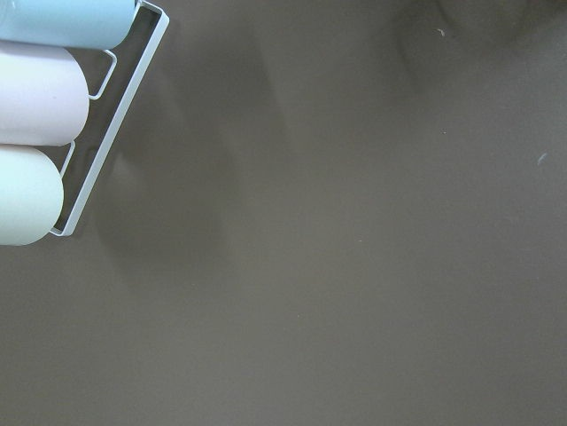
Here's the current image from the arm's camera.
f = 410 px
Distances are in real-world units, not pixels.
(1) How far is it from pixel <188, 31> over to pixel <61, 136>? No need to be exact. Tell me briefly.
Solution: The distance separating pixel <188, 31> and pixel <61, 136> is roughly 16 cm.
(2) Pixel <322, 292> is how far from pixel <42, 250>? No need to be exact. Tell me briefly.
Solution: The straight-line distance between pixel <42, 250> and pixel <322, 292> is 26 cm.
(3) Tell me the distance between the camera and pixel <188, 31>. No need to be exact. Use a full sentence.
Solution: Seen from the camera, pixel <188, 31> lies at a depth of 36 cm.
